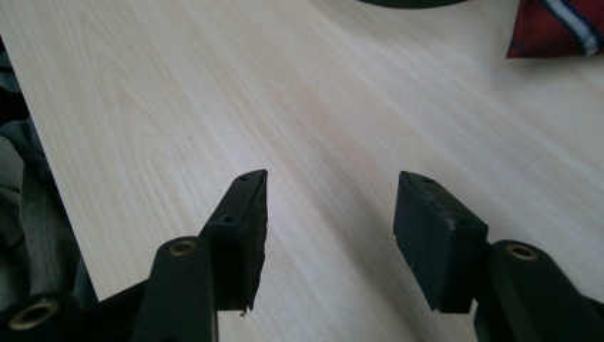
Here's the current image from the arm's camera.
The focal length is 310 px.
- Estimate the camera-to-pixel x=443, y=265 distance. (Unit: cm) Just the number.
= 7.1
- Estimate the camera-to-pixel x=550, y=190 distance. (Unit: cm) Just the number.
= 12.1
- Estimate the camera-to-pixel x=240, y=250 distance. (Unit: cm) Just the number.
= 7.0
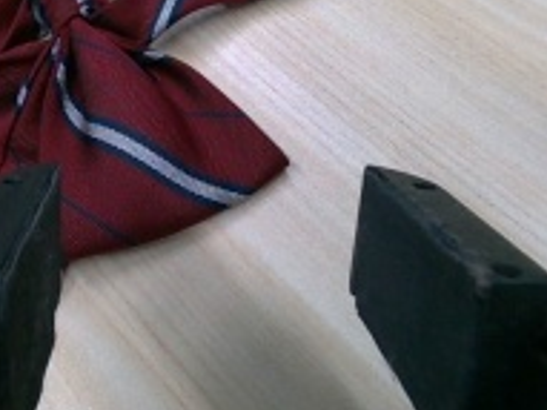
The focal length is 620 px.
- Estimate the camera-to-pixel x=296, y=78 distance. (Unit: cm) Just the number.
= 15.8
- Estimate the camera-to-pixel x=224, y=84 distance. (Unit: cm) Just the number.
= 15.8
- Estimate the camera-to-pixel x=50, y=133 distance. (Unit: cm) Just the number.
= 14.0
